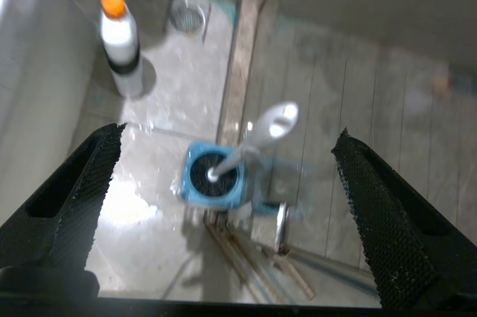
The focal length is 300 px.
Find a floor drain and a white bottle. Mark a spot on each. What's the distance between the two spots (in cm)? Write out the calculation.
Floor drain: at (187, 19), depth ≈ 71.5 cm
White bottle: at (118, 29), depth ≈ 43.7 cm
Difference in the image plane ≈ 16.7 cm
Depth difference = 71.5 - 43.7 = 27.8 cm
Distance = √(difference in the image plane² + depth difference²) = √(16.7² + 27.8²) = 32.4 cm
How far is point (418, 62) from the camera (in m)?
0.777
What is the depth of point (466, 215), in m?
0.713
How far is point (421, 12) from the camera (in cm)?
63.9
